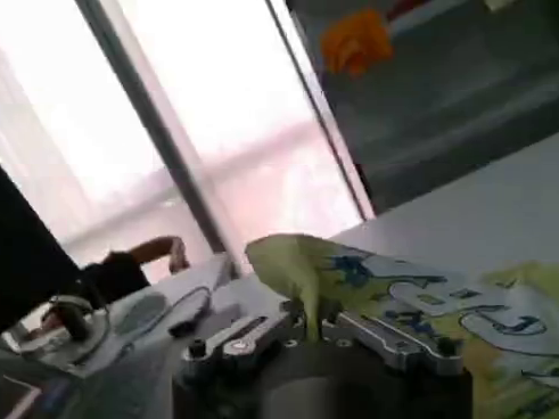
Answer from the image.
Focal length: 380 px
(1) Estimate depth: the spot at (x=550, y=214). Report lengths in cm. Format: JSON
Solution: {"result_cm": 38.7}
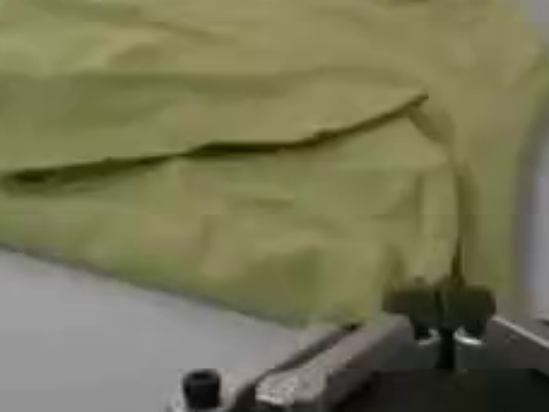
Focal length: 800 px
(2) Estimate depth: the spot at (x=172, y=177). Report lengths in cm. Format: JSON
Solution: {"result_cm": 30.2}
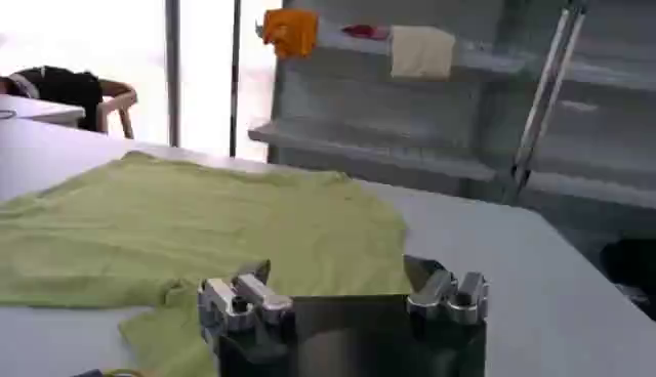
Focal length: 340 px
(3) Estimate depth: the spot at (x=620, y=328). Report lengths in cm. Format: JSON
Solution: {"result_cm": 36.0}
